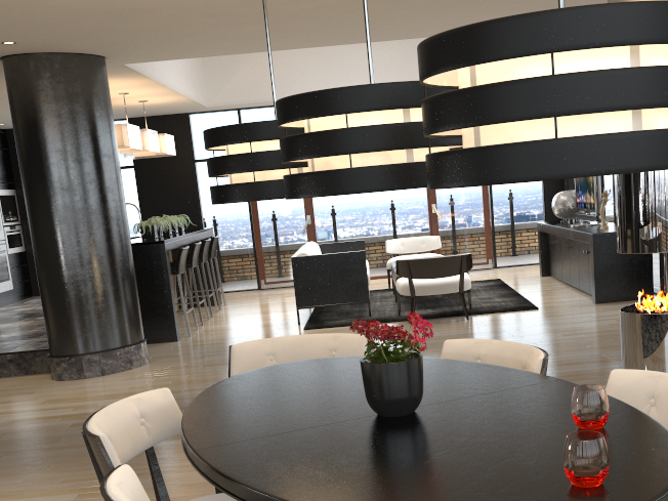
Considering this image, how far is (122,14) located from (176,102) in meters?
5.96

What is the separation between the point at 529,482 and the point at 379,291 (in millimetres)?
10399

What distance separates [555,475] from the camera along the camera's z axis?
1.93m

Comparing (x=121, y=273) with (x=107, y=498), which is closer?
(x=107, y=498)

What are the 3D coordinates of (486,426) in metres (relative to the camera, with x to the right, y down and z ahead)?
(0.41, 0.47, 2.39)

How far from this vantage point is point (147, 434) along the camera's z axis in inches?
120

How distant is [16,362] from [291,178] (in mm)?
6750

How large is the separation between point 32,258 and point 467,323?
26.0 feet

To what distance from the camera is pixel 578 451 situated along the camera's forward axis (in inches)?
71.8

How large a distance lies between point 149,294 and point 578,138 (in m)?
8.50

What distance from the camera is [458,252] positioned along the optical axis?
551 inches

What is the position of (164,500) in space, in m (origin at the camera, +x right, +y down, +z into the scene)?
(-0.59, 0.87, 3.10)

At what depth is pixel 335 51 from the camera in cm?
1333

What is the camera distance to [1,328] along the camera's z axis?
10.4 metres

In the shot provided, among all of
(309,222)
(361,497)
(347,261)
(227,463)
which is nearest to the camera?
(361,497)

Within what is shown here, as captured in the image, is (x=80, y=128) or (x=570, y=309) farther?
(x=570, y=309)

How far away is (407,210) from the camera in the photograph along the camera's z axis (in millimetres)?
15879

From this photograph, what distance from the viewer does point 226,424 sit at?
2697mm

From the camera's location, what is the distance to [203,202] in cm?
1415

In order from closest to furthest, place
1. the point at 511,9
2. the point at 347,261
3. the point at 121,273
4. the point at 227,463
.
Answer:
the point at 227,463 < the point at 511,9 < the point at 121,273 < the point at 347,261

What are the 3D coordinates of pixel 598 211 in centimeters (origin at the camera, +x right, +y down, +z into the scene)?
(305, -45, 1038)

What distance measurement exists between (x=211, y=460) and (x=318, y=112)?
932mm

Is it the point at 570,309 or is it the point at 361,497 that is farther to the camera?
the point at 570,309
